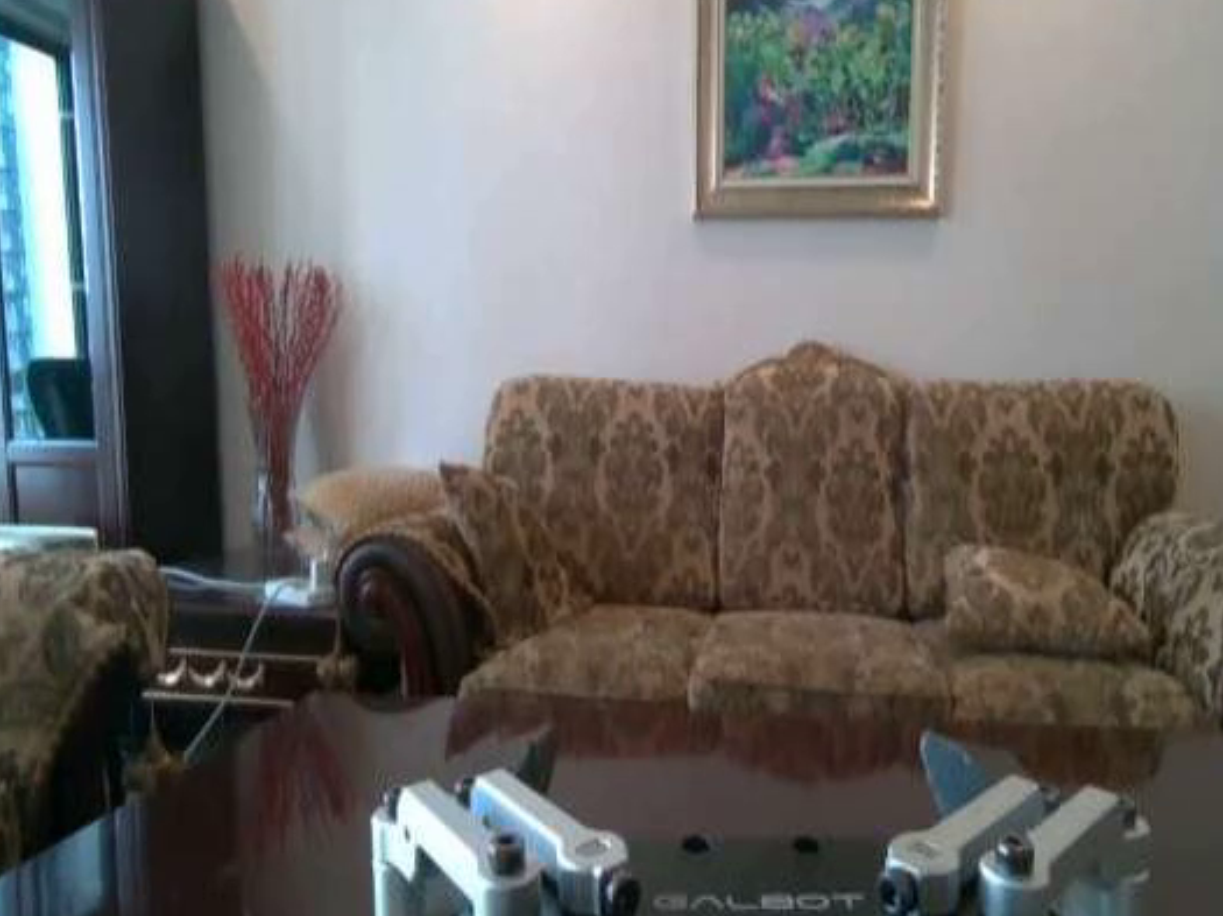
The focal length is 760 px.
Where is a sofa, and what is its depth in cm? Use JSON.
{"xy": [825, 537], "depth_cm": 224.7}
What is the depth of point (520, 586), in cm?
195.0
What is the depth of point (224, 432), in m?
2.88
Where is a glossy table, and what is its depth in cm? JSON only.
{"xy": [178, 865], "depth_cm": 85.4}
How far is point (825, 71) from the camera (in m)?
2.51
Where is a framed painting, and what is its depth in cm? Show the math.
Location: (818, 75)
Edge pixels: (697, 74), (946, 74)
Size in pixels = 946 − 697 = 249 px
Real size ≈ 81.5 cm
Depth = focal length × real size ÷ size in pixels = 760 × 81.5 ÷ 249 = 248.8 cm
